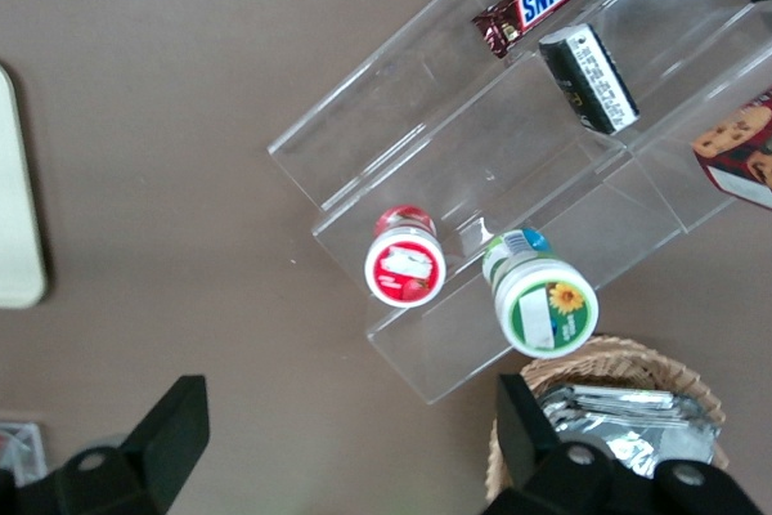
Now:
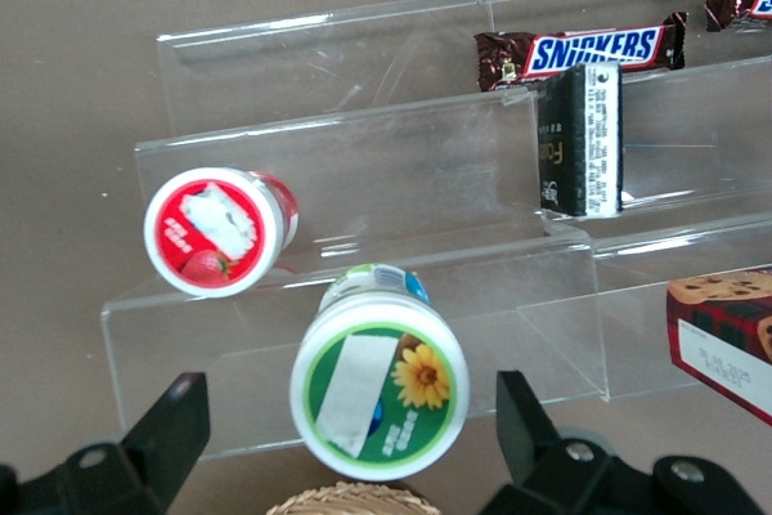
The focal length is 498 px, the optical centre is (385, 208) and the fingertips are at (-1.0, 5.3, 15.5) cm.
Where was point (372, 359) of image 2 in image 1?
[537, 303]
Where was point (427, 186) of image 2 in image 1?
[501, 154]
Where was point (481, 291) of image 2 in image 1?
[572, 213]
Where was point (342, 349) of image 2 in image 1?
[520, 306]
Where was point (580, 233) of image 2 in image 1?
[618, 145]
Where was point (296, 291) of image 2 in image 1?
[464, 271]
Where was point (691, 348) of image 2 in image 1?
[722, 181]
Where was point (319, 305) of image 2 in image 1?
[484, 275]
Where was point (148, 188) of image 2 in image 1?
[334, 253]
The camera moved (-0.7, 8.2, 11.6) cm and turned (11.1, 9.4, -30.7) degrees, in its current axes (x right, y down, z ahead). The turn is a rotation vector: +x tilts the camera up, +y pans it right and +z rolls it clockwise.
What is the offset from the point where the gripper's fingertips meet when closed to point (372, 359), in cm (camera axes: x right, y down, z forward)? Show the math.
In image 1: (537, 303)
Lens distortion: small
With the camera's turn undone = (537, 303) rotated by (-11.1, -9.4, 30.7) degrees = (364, 447)
Parallax in y = 447 − 359 = 88 px
Pixels from centre = 447 − 208 = 239 px
Depth = (focal length × move down − pixels from centre × move ahead) / parallax = (498 × 8.2 − 239 × 11.6) / 88 = (4083.6 − 2772.4) / 88 = 1311.2 / 88 = 14.9 cm
Right of the camera = (x − centre x) × depth / focal length = (372 − 385) × 14.9 / 498 = -0.4 cm
Down from the camera = (y − centre y) × depth / focal length = (359 − 208) × 14.9 / 498 = 4.5 cm
From the fingertips = (right, down, depth) − fingertips = (-0.4, 4.5, 14.9) − (-1.0, 5.3, 15.5) = (0.6, -0.8, -0.6) cm
Is that point where the fingertips would close? yes
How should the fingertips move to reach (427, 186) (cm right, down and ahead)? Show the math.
In image 1: (501, 154)
Lens distortion: small
With the camera's turn undone = (501, 154) rotated by (-11.1, -9.4, 30.7) degrees = (407, 291)
Parallax in y = 291 − 186 = 105 px
Pixels from centre = 291 − 208 = 83 px
Depth = (focal length × move down − pixels from centre × move ahead) / parallax = (498 × 8.2 − 83 × 11.6) / 105 = (4083.6 − 962.8) / 105 = 3120.8 / 105 = 29.7 cm
Right of the camera = (x − centre x) × depth / focal length = (427 − 385) × 29.7 / 498 = 2.5 cm
Down from the camera = (y − centre y) × depth / focal length = (186 − 208) × 29.7 / 498 = -1.3 cm
From the fingertips = (right, down, depth) − fingertips = (2.5, -1.3, 29.7) − (-1.0, 5.3, 15.5) = (3.5, -6.6, 14.2) cm
Is that point where the fingertips would close? no
